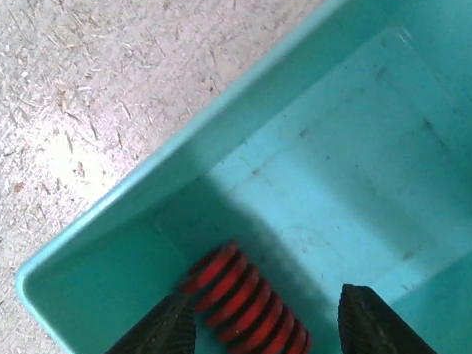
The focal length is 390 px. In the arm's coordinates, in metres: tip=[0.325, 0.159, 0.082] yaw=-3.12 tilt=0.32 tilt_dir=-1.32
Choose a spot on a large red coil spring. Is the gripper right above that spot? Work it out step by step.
Large red coil spring: at (245, 313)
Spot straight below the gripper: (274, 230)
Offset right in the picture ≈ -0.010 m
Offset up in the picture ≈ -0.024 m
Picture right, in the arm's axes = (cos(yaw), sin(yaw)) = (cos(-3.12), sin(-3.12)) = (-1.000, -0.022)
Picture up, in the arm's axes = (-sin(yaw), cos(yaw)) = (0.022, -1.000)
Move = offset right × picture right + offset up × picture up = -0.010 × (-1.000, -0.022) + (-0.024) × (0.022, -1.000) = (0.009, 0.024) m
Target = tip + move = (0.325, 0.159) + (0.009, 0.024) = (0.334, 0.183) m
Length of the move = √(0.009² + 0.024²) = 0.026 m
Lined up (within 0.02 m)? 0.026 ≥ 0.02, so no
